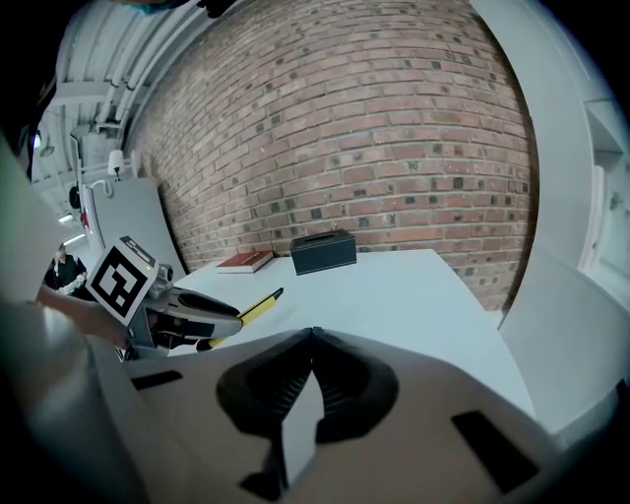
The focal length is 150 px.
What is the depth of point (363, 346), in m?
0.080
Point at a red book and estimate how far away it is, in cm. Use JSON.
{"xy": [246, 261], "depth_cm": 61.0}
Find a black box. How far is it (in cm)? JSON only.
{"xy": [322, 250], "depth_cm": 44.4}
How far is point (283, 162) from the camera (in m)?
0.518
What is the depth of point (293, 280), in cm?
45.2
